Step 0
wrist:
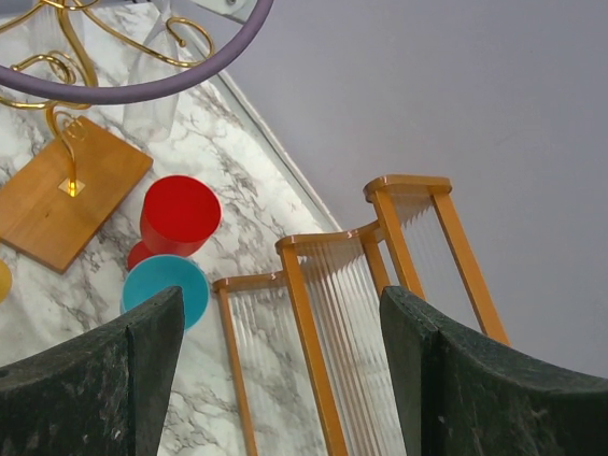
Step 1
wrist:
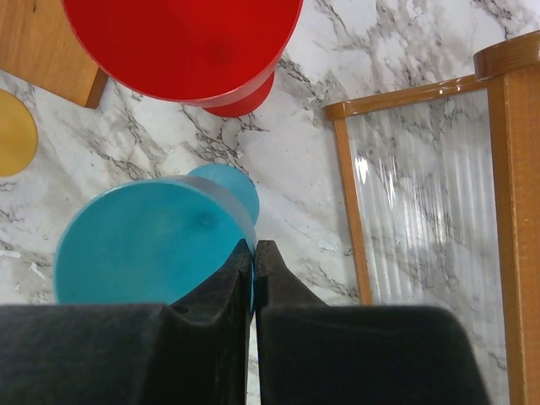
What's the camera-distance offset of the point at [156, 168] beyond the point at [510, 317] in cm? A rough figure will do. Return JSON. {"answer_cm": 14}
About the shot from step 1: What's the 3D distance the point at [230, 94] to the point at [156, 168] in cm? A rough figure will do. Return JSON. {"answer_cm": 19}
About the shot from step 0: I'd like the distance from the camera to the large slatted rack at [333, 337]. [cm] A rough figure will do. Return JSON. {"answer_cm": 66}
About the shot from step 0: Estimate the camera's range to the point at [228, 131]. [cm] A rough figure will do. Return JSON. {"answer_cm": 75}
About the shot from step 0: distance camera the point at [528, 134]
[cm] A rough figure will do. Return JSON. {"answer_cm": 50}
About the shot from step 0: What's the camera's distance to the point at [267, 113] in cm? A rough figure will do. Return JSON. {"answer_cm": 79}
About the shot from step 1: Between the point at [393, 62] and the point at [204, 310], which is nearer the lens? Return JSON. {"answer": "point at [204, 310]"}
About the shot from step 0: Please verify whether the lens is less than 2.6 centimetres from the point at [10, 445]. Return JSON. {"answer": false}
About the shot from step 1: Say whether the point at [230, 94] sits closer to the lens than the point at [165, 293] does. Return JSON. {"answer": true}
